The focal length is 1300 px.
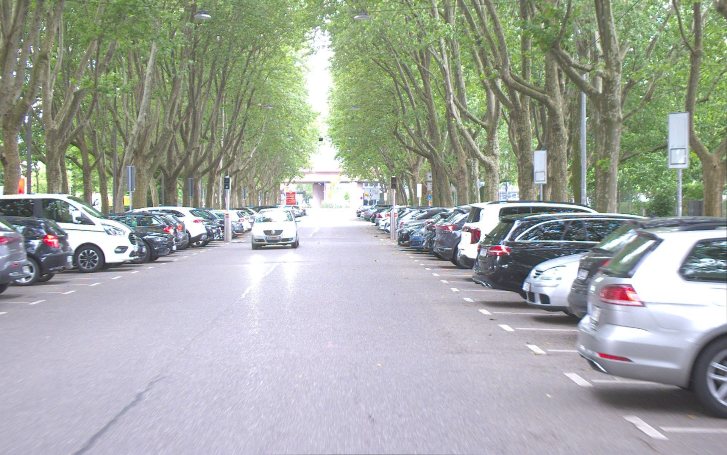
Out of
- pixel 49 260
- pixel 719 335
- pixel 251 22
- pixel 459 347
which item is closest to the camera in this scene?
pixel 719 335

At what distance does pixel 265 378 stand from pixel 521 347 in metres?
3.87

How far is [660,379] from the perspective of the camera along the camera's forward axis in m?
9.46

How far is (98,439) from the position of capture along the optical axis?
8521 millimetres

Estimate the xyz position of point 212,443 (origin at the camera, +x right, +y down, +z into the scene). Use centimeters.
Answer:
(-95, 141, 833)

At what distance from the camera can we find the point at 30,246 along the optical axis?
22.5m

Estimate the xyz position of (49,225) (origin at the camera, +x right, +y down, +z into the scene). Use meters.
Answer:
(-6.46, 0.06, 26.90)

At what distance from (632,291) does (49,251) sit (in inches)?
743

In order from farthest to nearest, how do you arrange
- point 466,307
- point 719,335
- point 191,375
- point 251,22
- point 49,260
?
point 251,22, point 49,260, point 466,307, point 191,375, point 719,335

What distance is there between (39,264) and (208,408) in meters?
13.9

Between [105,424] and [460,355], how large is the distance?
5211mm

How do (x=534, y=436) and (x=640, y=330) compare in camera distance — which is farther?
(x=640, y=330)

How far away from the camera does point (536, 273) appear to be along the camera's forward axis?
64.4ft

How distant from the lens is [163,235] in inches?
1448

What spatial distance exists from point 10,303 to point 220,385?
10.9 m

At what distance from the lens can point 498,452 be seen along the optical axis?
8102mm

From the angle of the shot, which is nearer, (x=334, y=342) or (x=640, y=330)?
(x=640, y=330)

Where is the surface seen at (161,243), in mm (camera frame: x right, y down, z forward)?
(-5662, 590, 36832)

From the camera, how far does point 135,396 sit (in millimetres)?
10369

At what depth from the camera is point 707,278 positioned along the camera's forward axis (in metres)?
9.64

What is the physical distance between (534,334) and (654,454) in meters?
7.78

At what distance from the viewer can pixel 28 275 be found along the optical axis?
876 inches

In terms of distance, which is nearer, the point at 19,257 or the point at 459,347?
the point at 459,347
